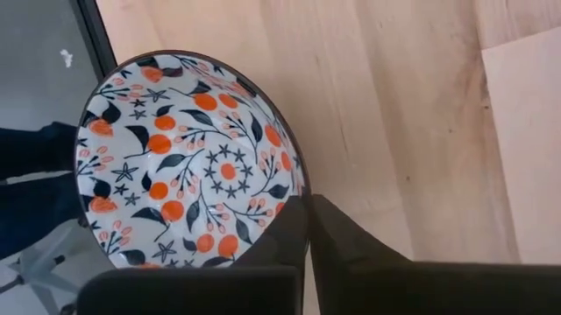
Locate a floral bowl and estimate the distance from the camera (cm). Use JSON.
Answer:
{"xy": [189, 157], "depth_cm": 16.6}

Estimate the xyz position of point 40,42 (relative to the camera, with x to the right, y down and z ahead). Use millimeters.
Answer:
(-1019, -509, 1214)

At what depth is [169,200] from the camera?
0.167m

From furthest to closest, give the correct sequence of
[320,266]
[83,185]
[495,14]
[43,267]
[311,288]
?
[43,267] > [311,288] > [83,185] > [495,14] > [320,266]

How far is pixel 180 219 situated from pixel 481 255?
0.532 feet

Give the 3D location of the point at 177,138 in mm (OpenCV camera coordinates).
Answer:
(-57, -12, 163)

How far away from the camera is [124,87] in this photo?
0.440ft

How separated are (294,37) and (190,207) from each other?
112 millimetres

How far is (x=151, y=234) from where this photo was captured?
0.162 metres

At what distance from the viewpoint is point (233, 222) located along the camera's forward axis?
16.4cm

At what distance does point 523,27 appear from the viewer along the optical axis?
0.381 feet

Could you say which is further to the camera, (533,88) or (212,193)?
(212,193)

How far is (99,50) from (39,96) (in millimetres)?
1485

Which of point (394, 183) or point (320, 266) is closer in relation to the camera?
point (320, 266)

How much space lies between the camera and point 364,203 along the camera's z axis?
0.505ft

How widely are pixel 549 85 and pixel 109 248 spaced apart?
0.721ft

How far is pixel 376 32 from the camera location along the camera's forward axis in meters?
0.134

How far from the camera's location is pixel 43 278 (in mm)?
1590
